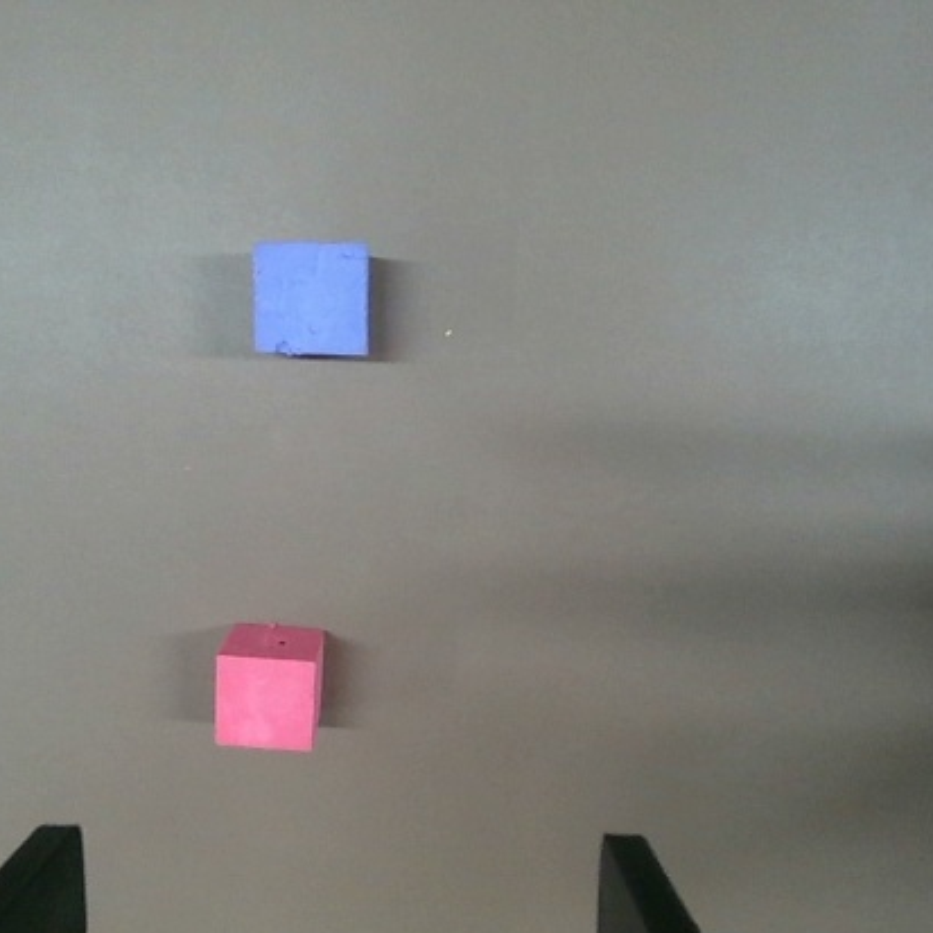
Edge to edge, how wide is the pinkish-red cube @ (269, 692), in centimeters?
It measures about 6.3 cm.

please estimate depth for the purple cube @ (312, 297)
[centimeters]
I'd estimate 47.9 cm.

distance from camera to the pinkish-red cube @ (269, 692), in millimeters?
530 mm from the camera.

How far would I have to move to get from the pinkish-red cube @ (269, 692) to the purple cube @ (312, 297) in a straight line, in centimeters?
I get 23.2 cm.

